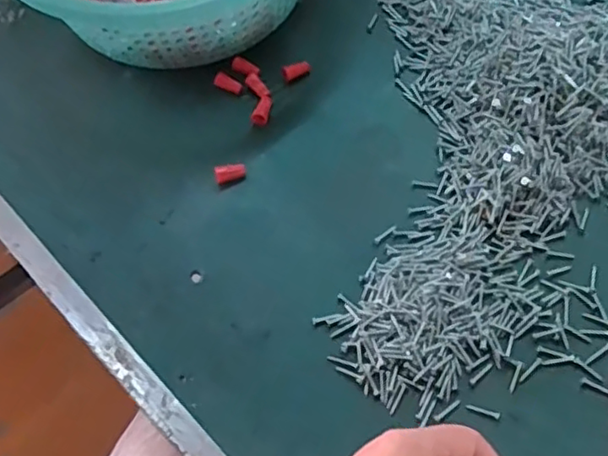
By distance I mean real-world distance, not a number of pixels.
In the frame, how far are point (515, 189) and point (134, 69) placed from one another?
32.2 cm

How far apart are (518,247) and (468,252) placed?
3.7 cm

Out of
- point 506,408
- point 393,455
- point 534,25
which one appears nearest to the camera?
point 393,455

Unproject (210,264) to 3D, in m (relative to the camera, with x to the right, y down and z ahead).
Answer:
(-0.067, 0.026, 0.462)

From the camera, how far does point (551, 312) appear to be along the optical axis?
0.43 meters

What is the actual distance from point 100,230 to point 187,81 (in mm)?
143

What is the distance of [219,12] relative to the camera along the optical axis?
470 millimetres

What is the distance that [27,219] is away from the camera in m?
0.49

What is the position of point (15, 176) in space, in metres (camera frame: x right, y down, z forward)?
(-0.226, -0.041, 0.509)

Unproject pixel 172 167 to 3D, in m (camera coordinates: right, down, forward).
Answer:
(-0.102, -0.047, 0.501)

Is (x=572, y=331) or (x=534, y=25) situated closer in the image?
(x=572, y=331)

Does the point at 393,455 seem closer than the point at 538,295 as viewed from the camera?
Yes

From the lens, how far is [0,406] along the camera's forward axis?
3.778 ft

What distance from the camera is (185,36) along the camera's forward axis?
0.49 meters

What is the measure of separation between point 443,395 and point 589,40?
293mm

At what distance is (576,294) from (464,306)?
0.261 feet

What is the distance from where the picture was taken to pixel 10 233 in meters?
0.49

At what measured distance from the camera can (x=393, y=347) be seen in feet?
1.38

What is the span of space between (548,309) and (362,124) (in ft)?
0.65

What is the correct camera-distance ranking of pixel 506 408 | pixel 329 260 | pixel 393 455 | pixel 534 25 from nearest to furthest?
pixel 393 455
pixel 506 408
pixel 329 260
pixel 534 25

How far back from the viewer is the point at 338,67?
0.53 meters

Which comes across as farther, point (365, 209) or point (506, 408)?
point (365, 209)

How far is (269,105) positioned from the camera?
51.5 centimetres
